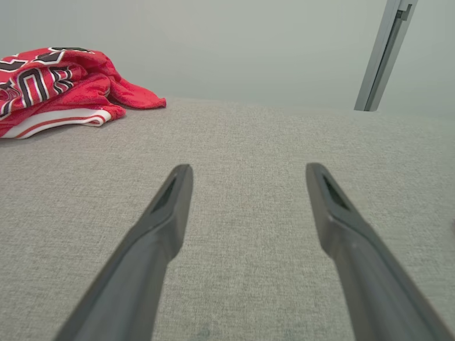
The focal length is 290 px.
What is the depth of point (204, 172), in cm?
26.0
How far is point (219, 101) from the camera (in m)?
0.430
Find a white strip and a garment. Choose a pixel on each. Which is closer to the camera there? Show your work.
White strip: pixel (91, 114), depth ≈ 32.2 cm
Garment: pixel (45, 88), depth ≈ 27.8 cm
Depths: 27.8 < 32.2
Closer: garment
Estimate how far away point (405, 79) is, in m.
0.696
